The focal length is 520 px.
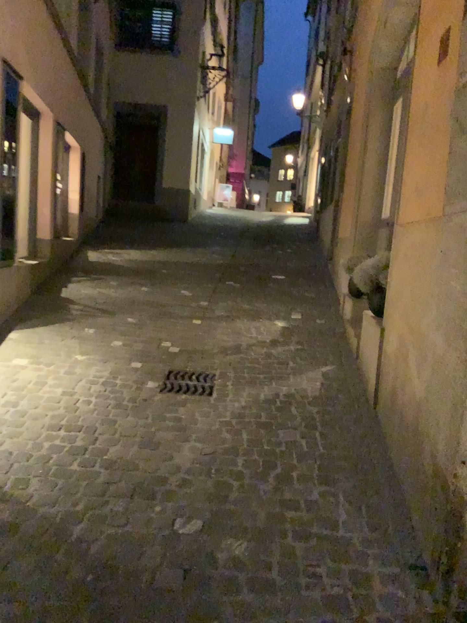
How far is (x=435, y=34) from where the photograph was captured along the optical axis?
2469 mm

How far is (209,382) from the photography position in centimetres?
370

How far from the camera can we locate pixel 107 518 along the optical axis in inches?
84.7

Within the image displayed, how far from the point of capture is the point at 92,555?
6.38 ft

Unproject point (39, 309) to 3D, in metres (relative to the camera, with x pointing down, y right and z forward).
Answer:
(0.04, -1.84, 4.93)

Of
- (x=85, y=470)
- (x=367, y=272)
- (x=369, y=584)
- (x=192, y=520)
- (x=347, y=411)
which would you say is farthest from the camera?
(x=367, y=272)

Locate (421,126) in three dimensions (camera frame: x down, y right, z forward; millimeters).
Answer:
(-884, 935, 2574)

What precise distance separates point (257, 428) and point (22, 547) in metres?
1.45

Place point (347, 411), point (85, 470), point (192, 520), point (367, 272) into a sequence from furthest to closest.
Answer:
point (367, 272), point (347, 411), point (85, 470), point (192, 520)

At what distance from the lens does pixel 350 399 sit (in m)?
3.48

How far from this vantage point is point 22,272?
4.93m

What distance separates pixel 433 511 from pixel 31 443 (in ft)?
6.37

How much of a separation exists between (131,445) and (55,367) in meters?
1.22

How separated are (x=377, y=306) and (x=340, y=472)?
51.2 inches

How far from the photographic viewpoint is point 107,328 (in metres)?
4.64

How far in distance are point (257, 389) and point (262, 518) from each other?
4.66 ft

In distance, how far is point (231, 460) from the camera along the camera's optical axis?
8.80 feet

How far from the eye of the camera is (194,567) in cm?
191

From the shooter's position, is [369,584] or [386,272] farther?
[386,272]

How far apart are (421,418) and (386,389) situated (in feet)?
2.93

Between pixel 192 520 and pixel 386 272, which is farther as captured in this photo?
pixel 386 272

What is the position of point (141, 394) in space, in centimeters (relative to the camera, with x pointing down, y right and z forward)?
(59, -60, 341)
